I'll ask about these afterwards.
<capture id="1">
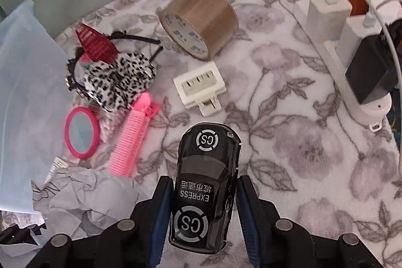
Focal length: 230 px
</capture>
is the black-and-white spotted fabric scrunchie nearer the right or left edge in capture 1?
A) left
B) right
A) left
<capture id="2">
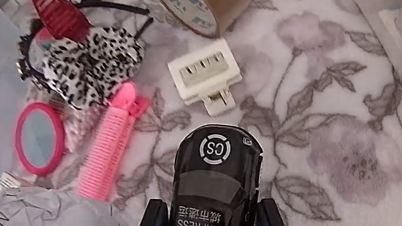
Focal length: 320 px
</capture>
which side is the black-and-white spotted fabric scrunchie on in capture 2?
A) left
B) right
A) left
